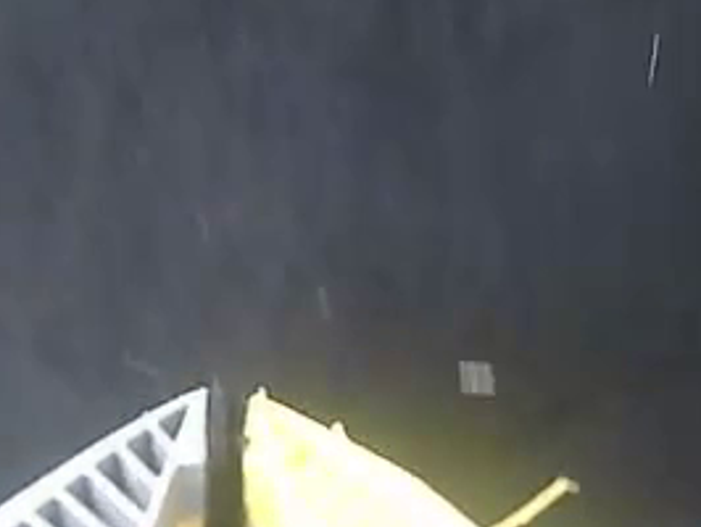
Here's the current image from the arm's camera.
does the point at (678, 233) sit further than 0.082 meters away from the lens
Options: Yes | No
Yes
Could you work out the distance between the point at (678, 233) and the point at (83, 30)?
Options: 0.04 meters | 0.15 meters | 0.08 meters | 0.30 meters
0.08 meters
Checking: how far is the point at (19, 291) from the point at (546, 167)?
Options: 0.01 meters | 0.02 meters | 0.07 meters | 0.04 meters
0.07 meters
